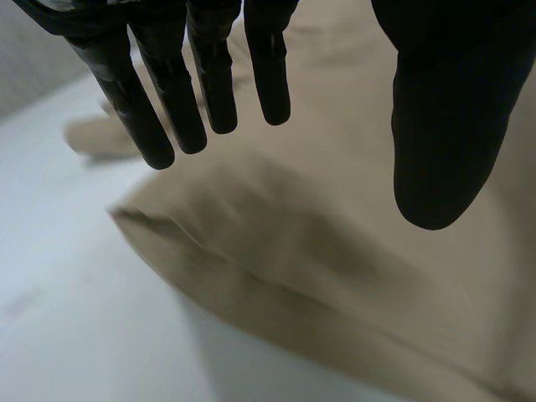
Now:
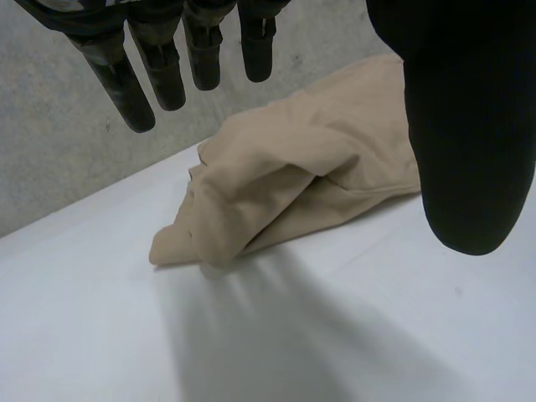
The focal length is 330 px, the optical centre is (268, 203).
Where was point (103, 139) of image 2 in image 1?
[19, 51]
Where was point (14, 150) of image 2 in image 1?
out of view
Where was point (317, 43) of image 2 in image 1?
out of view
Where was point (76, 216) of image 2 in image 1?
[8, 131]
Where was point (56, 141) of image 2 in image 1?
out of view
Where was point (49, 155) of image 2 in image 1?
out of view
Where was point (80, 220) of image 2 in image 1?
[14, 134]
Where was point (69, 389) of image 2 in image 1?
[35, 239]
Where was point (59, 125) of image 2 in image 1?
out of view
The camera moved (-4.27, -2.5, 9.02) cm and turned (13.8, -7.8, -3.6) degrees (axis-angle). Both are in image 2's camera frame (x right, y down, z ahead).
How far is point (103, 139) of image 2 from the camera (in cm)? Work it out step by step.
In image 1: (19, 51)
Lens distortion: small
Corrected for the turn = (19, 51) rotated by (-13.8, 7.8, 3.6) degrees = (104, 136)
Parallax in y = 136 - 139 = -3 px, too small to triangulate
Estimated depth: about 61.6 cm
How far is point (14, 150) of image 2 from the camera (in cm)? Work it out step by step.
In image 1: out of view, so can't triangulate
Estimated depth: about 56.3 cm
